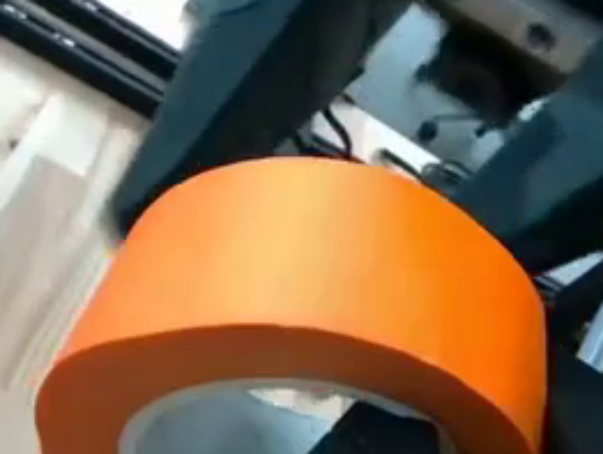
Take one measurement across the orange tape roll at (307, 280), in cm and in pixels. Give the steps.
Actual span ~ 5.1 cm
Edge pixels: (86, 310), (541, 417)
Span in the image = sqrt((541 - 86)**2 + (417 - 310)**2) = 467 px
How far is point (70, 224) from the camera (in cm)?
48.0
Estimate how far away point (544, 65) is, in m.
0.155
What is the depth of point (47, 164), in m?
0.496
